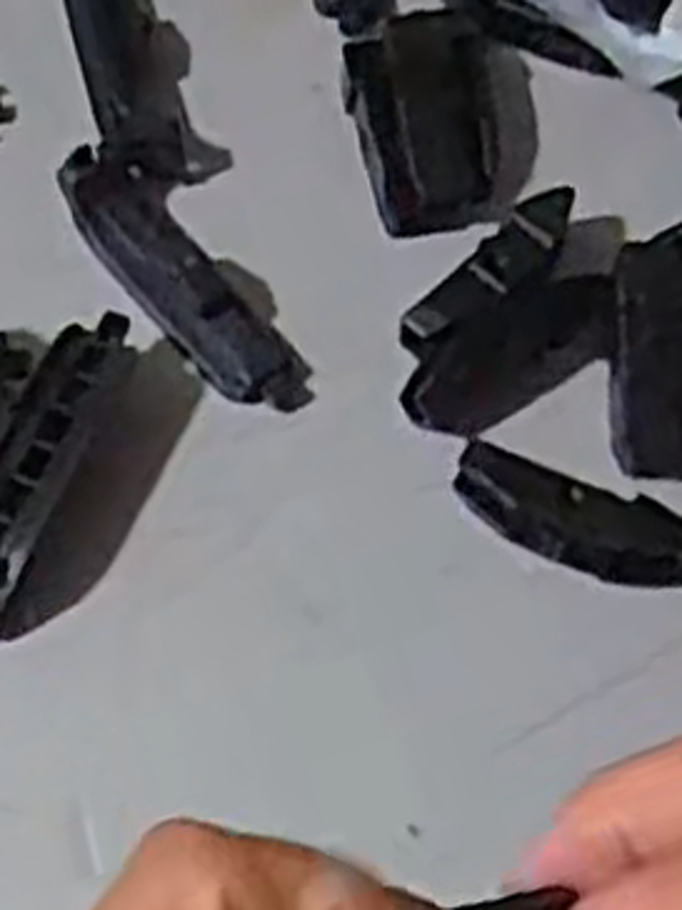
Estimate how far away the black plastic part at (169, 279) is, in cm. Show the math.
Endpoints: (73, 150), (293, 412)
Real span ≈ 7.8 cm
Span in pixels = √((293 − 73)² + (412 − 150)²) = 342 px
Focal length ≈ 1700 px
Distance = focal length × real span ÷ span in pixels = 1700 × 7.8 ÷ 342 = 38.8 cm
